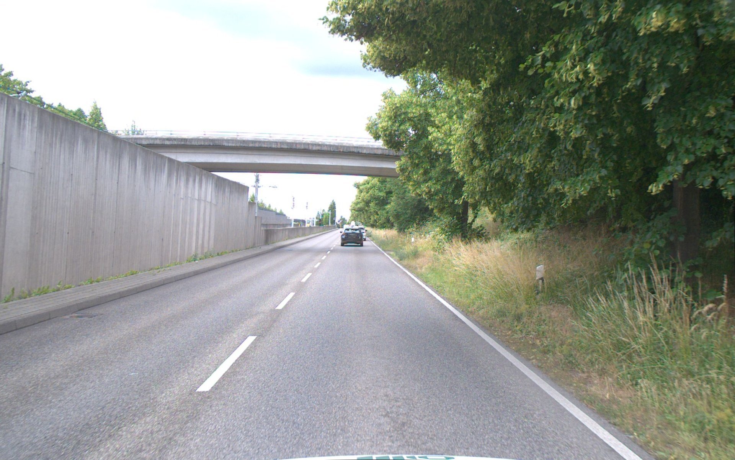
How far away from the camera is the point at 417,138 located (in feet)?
77.0

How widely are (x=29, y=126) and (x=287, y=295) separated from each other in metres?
6.11

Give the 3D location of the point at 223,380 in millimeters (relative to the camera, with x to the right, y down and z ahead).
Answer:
(-1524, 1498, 6291)

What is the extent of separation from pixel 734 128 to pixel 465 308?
6610 millimetres

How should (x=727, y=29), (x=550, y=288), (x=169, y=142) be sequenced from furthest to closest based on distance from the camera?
(x=169, y=142)
(x=550, y=288)
(x=727, y=29)

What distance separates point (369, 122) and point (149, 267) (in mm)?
9317

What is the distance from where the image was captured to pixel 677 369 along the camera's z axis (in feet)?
19.0

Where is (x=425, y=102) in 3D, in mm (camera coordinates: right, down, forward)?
(1982, -4456, 23327)

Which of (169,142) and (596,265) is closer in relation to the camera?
(596,265)

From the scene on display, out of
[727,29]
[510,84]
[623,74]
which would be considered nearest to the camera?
[727,29]

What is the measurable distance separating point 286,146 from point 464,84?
2699 cm

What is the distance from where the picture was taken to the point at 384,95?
76.2 ft

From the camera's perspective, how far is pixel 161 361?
7.13 metres

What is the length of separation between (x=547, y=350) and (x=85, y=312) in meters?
8.02

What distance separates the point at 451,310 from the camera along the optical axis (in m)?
11.8

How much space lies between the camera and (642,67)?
6.00m

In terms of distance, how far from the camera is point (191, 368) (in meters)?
6.75

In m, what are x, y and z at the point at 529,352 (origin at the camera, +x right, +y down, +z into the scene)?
(1.99, 1.53, 7.92)

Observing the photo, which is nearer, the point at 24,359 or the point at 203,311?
the point at 24,359

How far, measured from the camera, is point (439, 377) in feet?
21.2

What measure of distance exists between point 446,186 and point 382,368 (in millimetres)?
16202

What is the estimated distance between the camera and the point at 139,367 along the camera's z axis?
6.81m

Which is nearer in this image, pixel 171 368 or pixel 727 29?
pixel 727 29
